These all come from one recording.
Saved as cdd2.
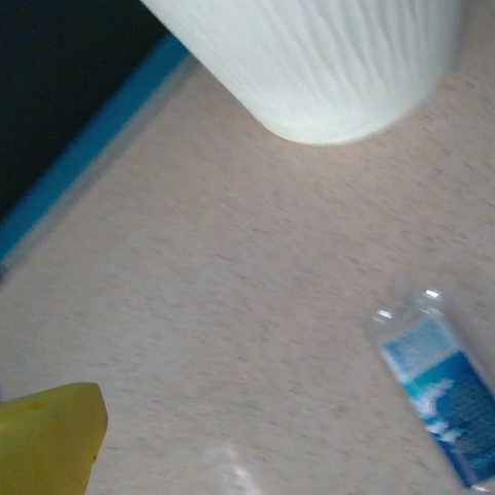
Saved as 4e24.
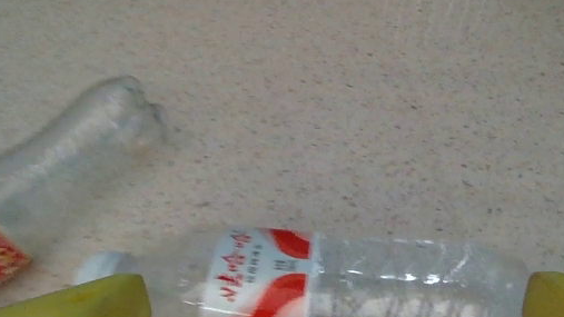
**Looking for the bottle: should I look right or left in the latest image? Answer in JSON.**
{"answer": "left"}

